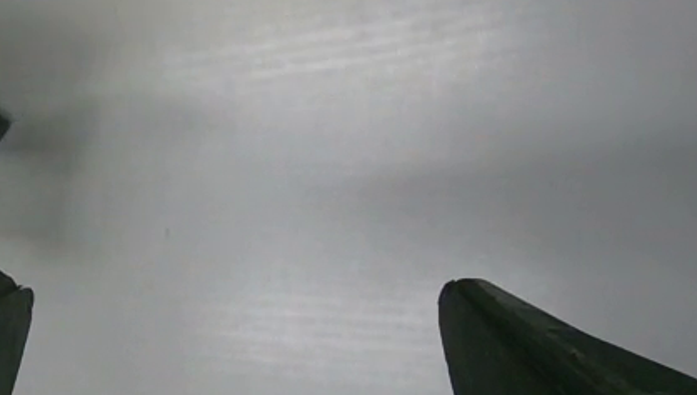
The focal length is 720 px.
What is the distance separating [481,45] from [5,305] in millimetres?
167

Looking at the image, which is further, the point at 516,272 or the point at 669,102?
the point at 516,272

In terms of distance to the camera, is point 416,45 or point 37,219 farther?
point 37,219

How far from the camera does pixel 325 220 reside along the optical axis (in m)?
0.263

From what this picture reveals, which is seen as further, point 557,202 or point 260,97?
point 260,97

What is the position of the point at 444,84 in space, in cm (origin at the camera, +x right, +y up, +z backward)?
(3.0, 3.7, -24.3)

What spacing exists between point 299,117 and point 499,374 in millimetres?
153

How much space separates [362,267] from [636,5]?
4.71 inches

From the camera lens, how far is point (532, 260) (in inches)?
9.69

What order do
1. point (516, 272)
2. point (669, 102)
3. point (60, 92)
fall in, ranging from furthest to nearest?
point (60, 92) → point (516, 272) → point (669, 102)

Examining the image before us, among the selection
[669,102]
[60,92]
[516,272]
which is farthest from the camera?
[60,92]

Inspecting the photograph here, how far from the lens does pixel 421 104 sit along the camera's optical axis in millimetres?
246

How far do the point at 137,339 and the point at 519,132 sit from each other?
174 millimetres

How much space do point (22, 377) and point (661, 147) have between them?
280 mm

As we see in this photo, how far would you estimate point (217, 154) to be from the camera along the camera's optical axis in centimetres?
27.0

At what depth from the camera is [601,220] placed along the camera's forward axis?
0.781 ft

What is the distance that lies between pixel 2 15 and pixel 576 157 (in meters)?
0.230

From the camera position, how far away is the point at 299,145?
0.261m

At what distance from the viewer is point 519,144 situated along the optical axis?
240mm

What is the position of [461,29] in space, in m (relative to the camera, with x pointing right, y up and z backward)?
(0.035, 0.054, -0.238)

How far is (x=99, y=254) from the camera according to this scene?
29.4cm

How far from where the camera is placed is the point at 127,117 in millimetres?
278

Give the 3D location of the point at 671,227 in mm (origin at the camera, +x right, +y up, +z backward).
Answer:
(96, -9, -233)
